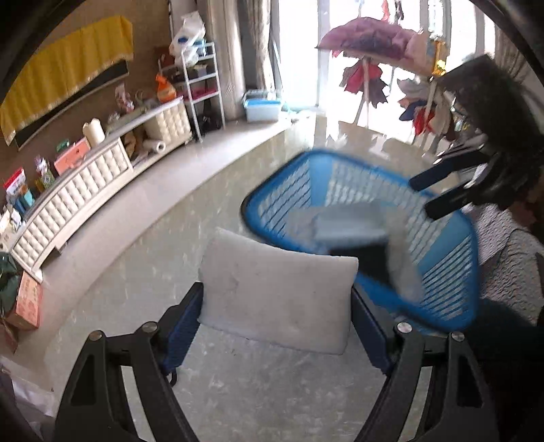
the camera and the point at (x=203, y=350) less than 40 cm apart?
yes
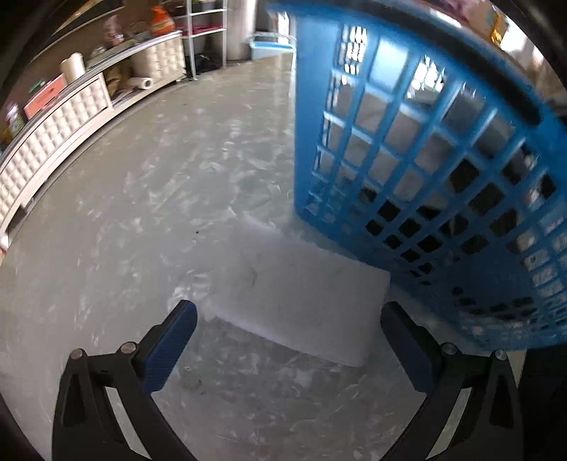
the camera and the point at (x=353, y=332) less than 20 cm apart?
yes
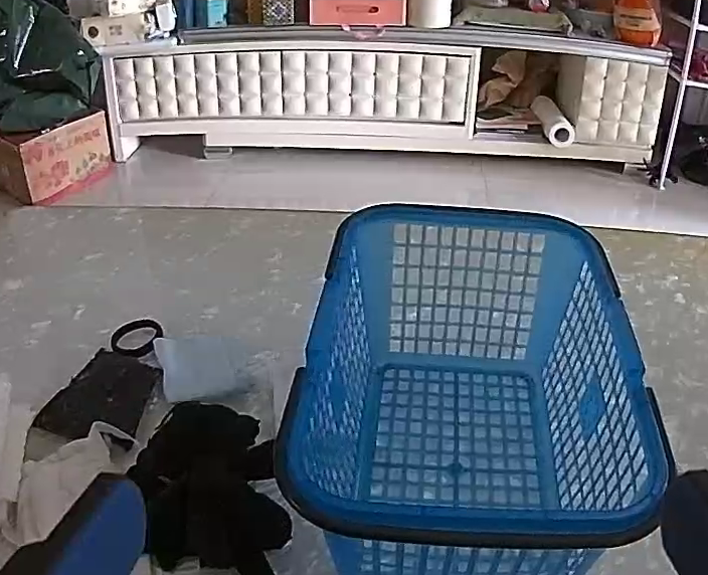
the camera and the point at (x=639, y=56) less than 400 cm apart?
yes
